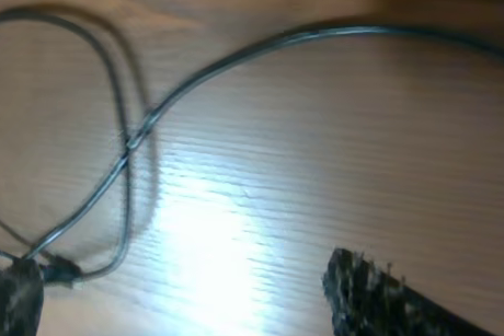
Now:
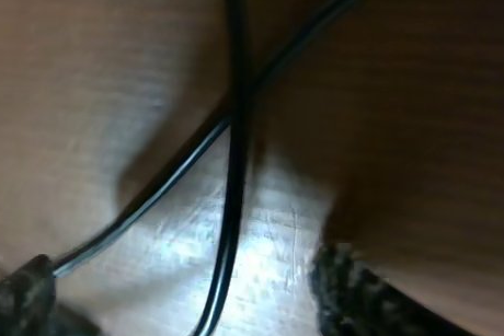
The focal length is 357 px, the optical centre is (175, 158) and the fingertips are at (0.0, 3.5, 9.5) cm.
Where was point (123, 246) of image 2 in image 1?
[91, 217]
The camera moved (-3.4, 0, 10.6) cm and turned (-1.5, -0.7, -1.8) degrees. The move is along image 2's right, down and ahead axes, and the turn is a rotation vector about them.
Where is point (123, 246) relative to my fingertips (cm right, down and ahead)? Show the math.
Match in image 1: (91, 217)
Lens distortion: small
With the camera's turn undone = (91, 217) rotated by (1.5, 0.7, 1.8) degrees = (94, 205)
Disparity in y = 205 - 246 = -41 px
Pixels from centre = 205 - 158 = 47 px
Depth = (focal length · move down - pixels from centre · move ahead) / disparity = (357 · 0 - 47 · 10.6) / (-41) = (0 - 498.2) / (-41) = -498.2 / (-41) = 12.2 cm
Right of the camera = (x - centre x) · depth / focal length = (123 - 175) · 12.2 / 357 = -1.8 cm
Down from the camera = (y - centre y) · depth / focal length = (246 - 158) · 12.2 / 357 = 3.0 cm
From the fingertips = (right, down, depth) - fingertips = (-1.8, 3.0, 12.2) - (0.0, 3.5, 9.5) = (-1.8, -0.5, 2.7) cm
Between the fingers? no
